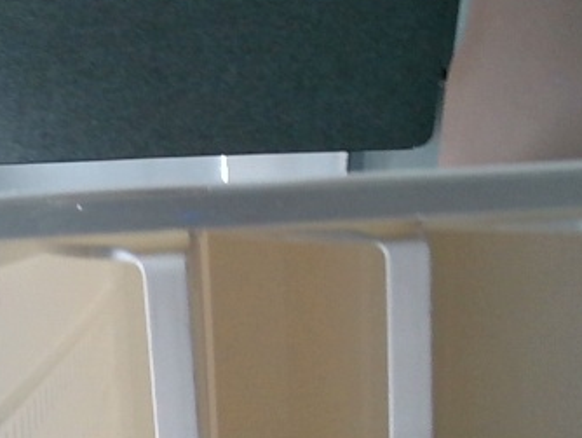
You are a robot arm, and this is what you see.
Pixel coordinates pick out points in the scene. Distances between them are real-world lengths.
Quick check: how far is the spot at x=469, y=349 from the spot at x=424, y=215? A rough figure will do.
Roughly 62mm
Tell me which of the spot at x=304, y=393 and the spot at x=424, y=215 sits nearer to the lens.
The spot at x=424, y=215
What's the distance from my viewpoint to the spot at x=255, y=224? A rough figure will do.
Roughly 180mm
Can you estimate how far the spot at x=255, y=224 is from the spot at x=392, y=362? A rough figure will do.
Roughly 56mm
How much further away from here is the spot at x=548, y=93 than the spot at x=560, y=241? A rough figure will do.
Roughly 235mm
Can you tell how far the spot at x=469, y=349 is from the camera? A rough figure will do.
Roughly 223mm
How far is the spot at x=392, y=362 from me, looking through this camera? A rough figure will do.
Roughly 193mm
